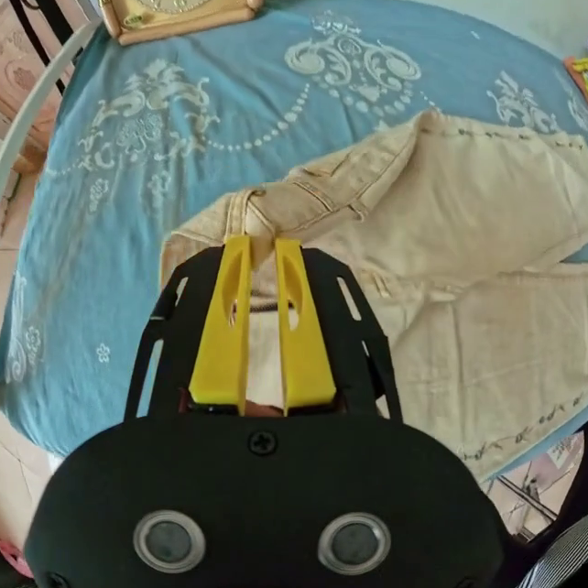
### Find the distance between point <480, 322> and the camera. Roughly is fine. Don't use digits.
twenty-eight centimetres

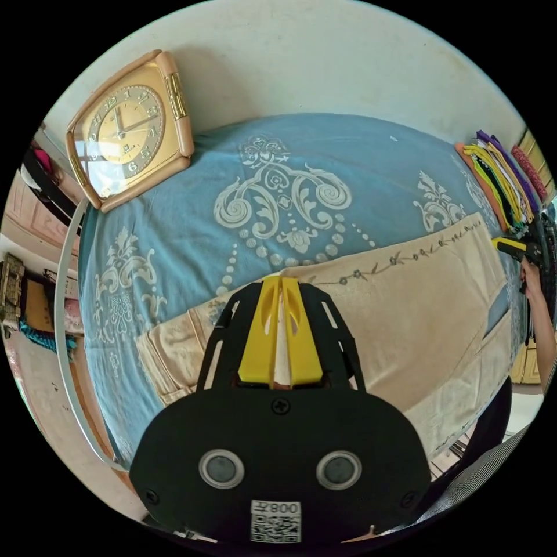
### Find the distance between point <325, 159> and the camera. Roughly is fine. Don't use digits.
twenty-eight centimetres

